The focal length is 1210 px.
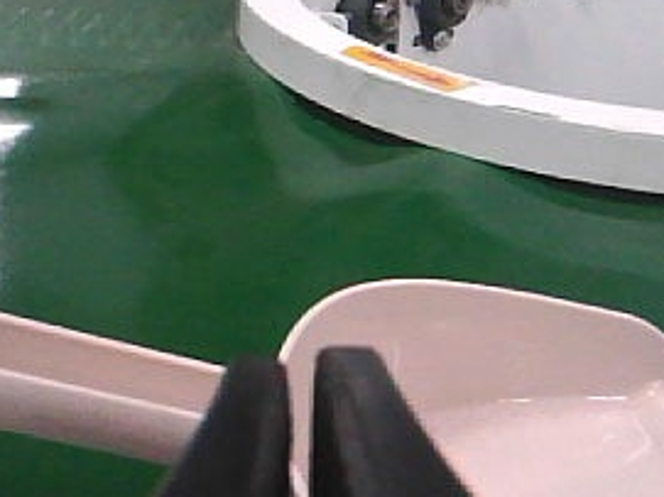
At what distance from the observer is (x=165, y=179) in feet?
1.993

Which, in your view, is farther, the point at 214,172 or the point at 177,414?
the point at 214,172

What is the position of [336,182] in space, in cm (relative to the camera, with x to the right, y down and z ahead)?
(0.2, -3.4, 61.7)

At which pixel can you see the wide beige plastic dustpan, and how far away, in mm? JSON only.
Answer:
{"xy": [574, 441], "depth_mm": 420}

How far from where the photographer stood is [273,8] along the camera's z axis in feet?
2.524

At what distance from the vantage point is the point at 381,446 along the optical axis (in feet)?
0.335

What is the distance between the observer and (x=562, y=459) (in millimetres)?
411

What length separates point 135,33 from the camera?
0.831 meters

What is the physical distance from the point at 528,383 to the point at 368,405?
332 mm

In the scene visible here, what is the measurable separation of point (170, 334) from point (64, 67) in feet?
1.094

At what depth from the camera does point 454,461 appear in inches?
15.94

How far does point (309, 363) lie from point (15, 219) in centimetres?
23.4

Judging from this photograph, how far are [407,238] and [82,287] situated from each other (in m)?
0.153

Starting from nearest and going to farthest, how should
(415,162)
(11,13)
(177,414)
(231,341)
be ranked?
(177,414), (231,341), (415,162), (11,13)

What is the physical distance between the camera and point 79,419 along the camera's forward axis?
29.3 cm

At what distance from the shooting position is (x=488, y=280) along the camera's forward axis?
532mm

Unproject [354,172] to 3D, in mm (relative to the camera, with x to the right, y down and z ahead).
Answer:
(11, -39, 628)

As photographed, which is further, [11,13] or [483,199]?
[11,13]
